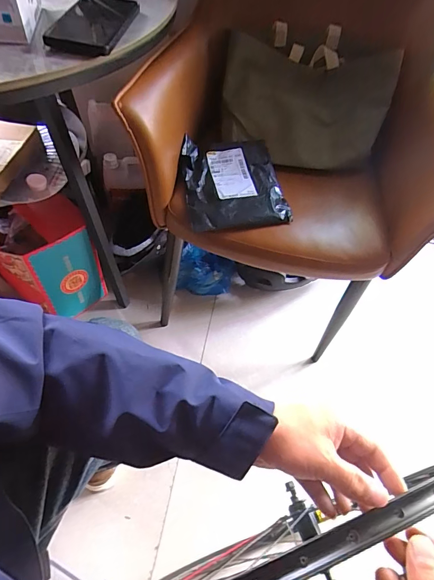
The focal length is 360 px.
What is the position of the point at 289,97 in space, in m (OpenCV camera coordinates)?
(0.148, -0.390, 0.726)

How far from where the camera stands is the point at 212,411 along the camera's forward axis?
12.48 inches

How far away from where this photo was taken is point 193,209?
2.116 ft

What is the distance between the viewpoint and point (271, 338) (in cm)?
102.1

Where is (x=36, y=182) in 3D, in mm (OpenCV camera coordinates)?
(-345, -204, 682)

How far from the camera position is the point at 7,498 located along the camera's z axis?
36.1cm

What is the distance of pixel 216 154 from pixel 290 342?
0.565 m

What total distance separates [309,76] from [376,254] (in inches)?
15.58

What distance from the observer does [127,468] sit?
79.1 cm

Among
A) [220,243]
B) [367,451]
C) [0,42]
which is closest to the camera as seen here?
[367,451]

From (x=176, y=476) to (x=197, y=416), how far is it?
0.574m

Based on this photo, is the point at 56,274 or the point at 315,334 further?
the point at 315,334

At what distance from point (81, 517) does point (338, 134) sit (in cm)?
95.5

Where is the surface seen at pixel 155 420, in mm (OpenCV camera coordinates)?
(-54, 113, 311)

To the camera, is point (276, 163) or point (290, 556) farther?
point (276, 163)

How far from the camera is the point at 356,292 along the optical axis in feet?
2.504

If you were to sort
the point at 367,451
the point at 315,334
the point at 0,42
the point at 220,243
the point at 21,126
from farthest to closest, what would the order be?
the point at 315,334, the point at 21,126, the point at 220,243, the point at 0,42, the point at 367,451

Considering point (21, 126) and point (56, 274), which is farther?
point (56, 274)

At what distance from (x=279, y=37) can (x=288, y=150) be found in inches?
8.38

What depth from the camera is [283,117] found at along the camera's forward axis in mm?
731

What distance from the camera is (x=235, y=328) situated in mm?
1031

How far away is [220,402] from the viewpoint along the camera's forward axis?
1.034 feet

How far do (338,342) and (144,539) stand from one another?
26.39 inches
